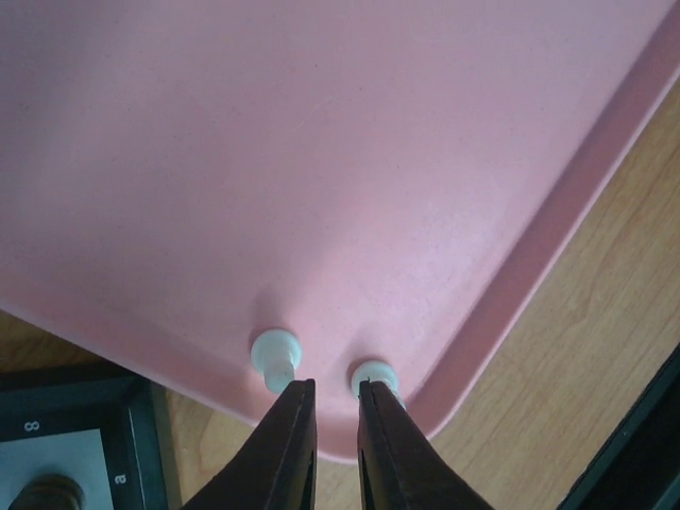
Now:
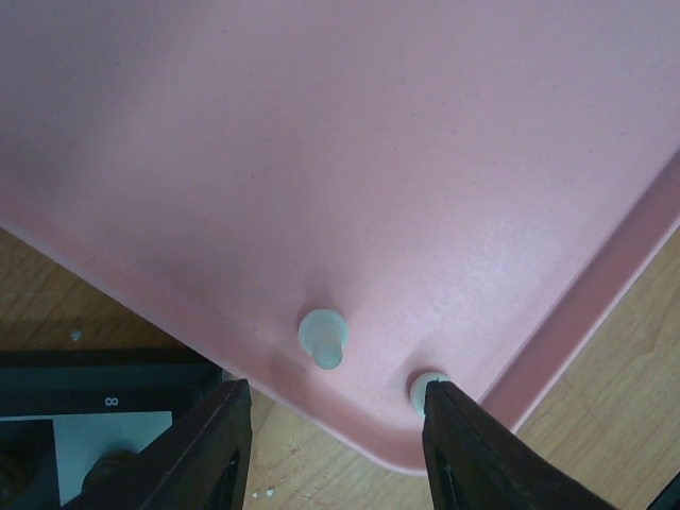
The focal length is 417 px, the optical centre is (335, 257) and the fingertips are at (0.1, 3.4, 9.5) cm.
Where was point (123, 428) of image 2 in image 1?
[49, 452]
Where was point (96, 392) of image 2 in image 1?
[13, 418]
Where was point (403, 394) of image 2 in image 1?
[344, 385]
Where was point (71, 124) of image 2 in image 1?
out of view
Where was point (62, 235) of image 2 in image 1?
out of view
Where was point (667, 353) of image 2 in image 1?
[598, 320]
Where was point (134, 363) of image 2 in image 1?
[54, 384]
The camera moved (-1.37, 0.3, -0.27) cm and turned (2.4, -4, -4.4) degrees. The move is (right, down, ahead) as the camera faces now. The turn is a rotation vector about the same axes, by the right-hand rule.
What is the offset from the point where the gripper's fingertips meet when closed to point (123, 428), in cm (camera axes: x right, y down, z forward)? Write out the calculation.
In image 1: (49, 452)
Lens distortion: small
Corrected for the turn = (49, 452) rotated by (-2.4, 4, 4.4) degrees = (71, 443)
Disparity in x = 71 - 123 = -52 px
Pixels from centre = 71 - 335 = -264 px
Depth = (focal length * move right - pixels from centre * move ahead) / disparity = (417 * (-1.37) - (-264) * (-0.27)) / (-52) = (-571.29 - 71.28) / (-52) = -642.57 / (-52) = 12.4 cm
Right of the camera = (x - centre x) * depth / focal length = (123 - 335) * 12.4 / 417 = -6.3 cm
Down from the camera = (y - centre y) * depth / focal length = (428 - 257) * 12.4 / 417 = 5.1 cm
From the fingertips = (right, down, depth) - fingertips = (-6.3, 5.1, 12.4) - (0.1, 3.4, 9.5) = (-6.4, 1.7, 2.9) cm
Would the fingertips close on that exact spot? no
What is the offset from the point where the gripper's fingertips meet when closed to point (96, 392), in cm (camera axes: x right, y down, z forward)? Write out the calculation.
In image 1: (13, 418)
Lens distortion: small
Corrected for the turn = (13, 418) rotated by (-2.4, 4, 4.4) degrees = (41, 406)
Disparity in x = 41 - 96 = -55 px
Pixels from centre = 41 - 335 = -294 px
Depth = (focal length * move right - pixels from centre * move ahead) / disparity = (417 * (-1.37) - (-294) * (-0.27)) / (-55) = (-571.29 - 79.38) / (-55) = -650.67 / (-55) = 11.8 cm
Right of the camera: about -6.9 cm
Down from the camera: about 3.9 cm
From the fingertips = (right, down, depth) - fingertips = (-6.9, 3.9, 11.8) - (0.1, 3.4, 9.5) = (-7.0, 0.5, 2.3) cm
Would the fingertips close on that exact spot? no
